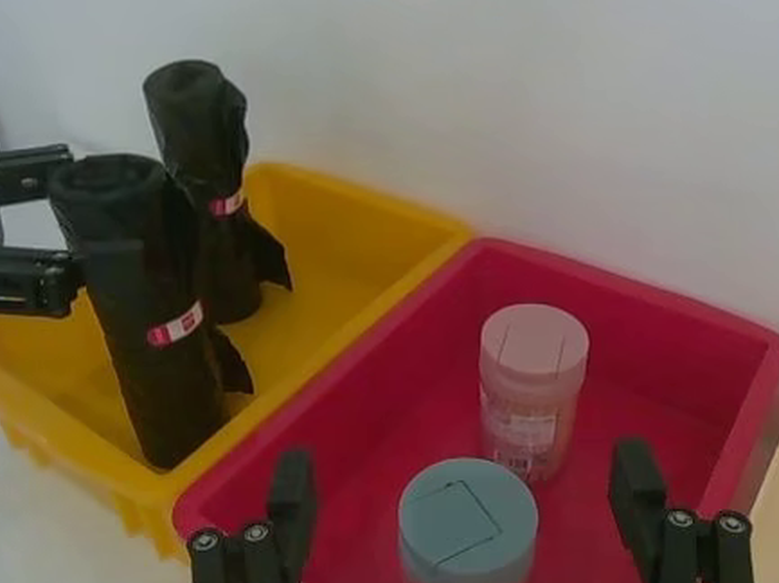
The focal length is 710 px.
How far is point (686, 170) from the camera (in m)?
0.346
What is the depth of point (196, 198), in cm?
40.3
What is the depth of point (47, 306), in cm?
23.5
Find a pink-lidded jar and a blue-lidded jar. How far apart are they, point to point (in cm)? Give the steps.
Pink-lidded jar: at (535, 371), depth ≈ 31.0 cm
Blue-lidded jar: at (468, 533), depth ≈ 24.3 cm
Offset across the image ≈ 6.0 cm
Depth offset = 31.0 - 24.3 = 6.7 cm
Straight-line distance = √(offset across the image² + depth offset²) = √(6.0² + 6.7²) = 9.0 cm
